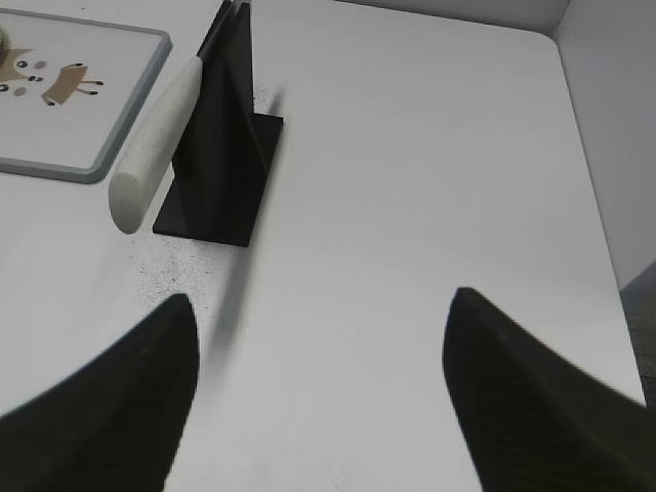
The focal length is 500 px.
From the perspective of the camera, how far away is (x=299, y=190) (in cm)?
45.1

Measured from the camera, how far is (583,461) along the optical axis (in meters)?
0.062

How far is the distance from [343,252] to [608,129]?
280mm

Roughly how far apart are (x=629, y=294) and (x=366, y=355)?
22.5cm

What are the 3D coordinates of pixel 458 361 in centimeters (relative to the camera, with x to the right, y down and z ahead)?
(2.8, 2.9, 11.1)

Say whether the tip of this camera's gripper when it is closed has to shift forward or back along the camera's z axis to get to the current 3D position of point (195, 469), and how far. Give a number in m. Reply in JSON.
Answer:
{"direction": "forward", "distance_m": 0.188}

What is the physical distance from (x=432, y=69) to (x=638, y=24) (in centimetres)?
20.0

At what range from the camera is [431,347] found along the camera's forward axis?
0.370 m

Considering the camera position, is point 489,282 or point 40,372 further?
point 489,282

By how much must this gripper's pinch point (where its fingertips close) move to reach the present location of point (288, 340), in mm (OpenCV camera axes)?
(-29, 57, 243)

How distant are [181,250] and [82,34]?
30.8cm

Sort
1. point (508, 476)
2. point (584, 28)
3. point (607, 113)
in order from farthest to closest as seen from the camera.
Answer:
point (584, 28) → point (607, 113) → point (508, 476)

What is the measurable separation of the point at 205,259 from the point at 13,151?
0.669 ft

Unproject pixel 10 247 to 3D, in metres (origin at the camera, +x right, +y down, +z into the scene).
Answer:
(-0.246, 0.016, 0.391)

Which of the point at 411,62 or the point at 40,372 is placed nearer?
the point at 40,372

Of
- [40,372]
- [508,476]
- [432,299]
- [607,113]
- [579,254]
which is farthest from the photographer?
[607,113]

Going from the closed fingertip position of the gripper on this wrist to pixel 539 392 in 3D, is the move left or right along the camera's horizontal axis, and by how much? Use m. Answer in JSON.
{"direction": "right", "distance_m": 0.033}

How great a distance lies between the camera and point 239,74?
40.6cm

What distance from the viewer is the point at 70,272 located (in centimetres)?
38.2

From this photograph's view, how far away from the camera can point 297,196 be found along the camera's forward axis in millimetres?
446

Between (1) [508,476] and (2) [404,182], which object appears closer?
(1) [508,476]

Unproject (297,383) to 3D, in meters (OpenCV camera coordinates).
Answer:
(-0.022, 0.108, 0.346)

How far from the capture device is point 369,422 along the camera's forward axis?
1.099 feet

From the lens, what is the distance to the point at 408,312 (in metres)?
0.387

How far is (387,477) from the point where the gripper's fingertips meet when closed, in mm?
238

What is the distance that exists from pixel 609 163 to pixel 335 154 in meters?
0.252

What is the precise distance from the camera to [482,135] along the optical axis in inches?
20.21
